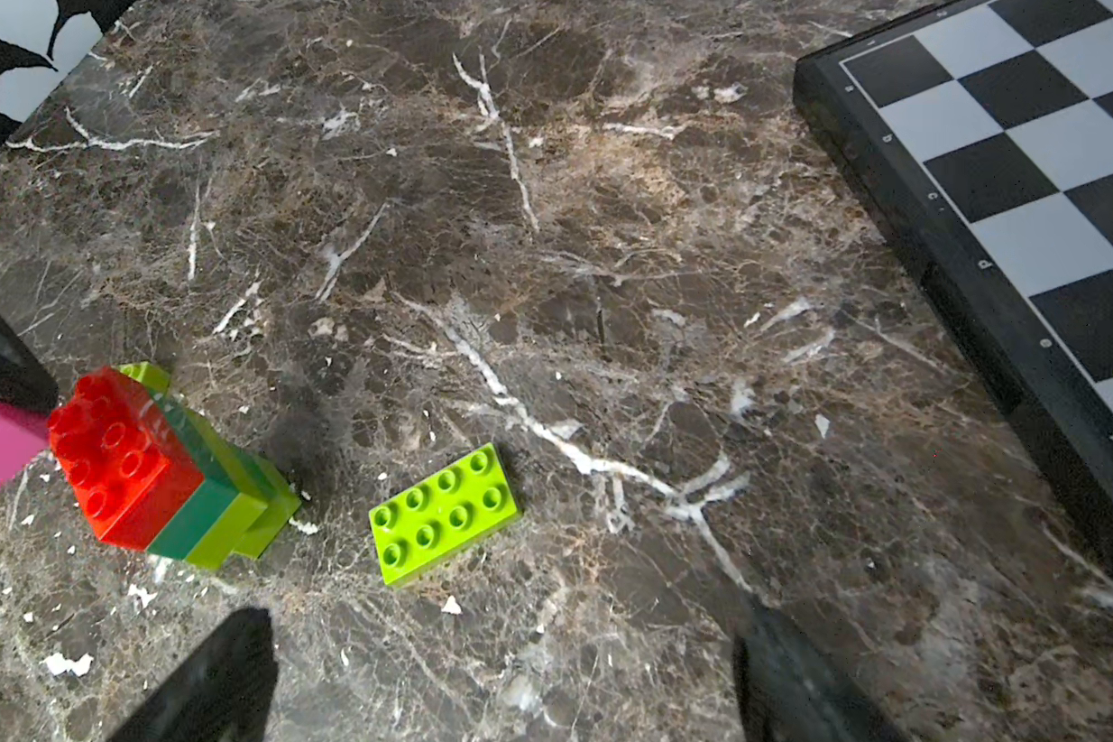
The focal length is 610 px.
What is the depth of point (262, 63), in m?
0.511
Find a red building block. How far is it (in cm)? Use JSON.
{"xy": [130, 469], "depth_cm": 21.2}
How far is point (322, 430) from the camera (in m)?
0.315
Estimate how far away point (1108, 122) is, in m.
0.230
